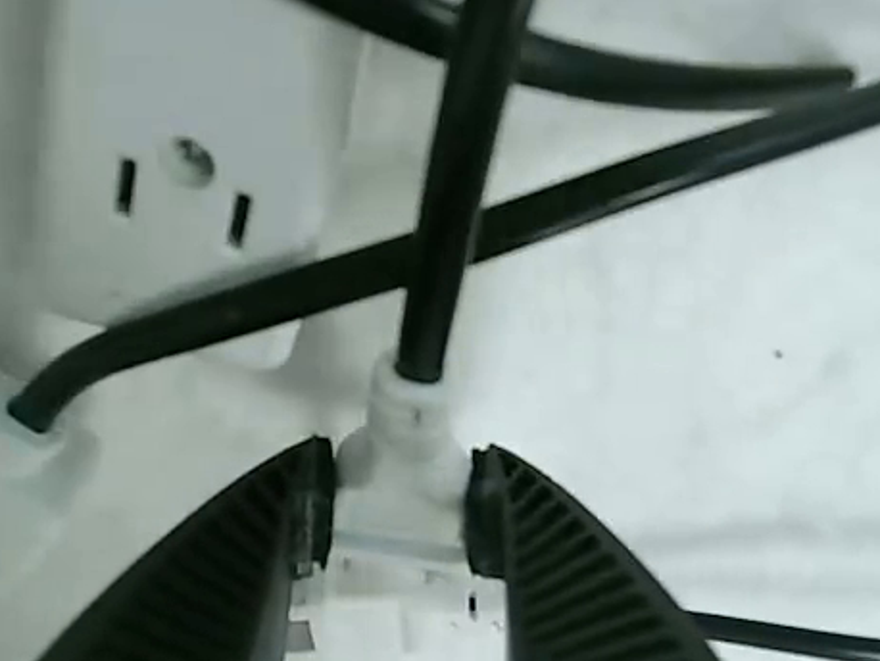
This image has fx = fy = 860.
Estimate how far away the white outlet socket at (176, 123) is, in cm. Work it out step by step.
Physical size: about 2.8 cm
Edges: (46, 104), (341, 148)
Size in pixels = sqrt((341 - 46)^2 + (148 - 104)^2) = 298 px
Depth = focal length * physical size / size in pixels = 860 * 2.8 / 298 = 8.1 cm
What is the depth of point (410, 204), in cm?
10.9
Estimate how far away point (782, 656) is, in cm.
16.4
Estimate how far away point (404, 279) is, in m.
0.092
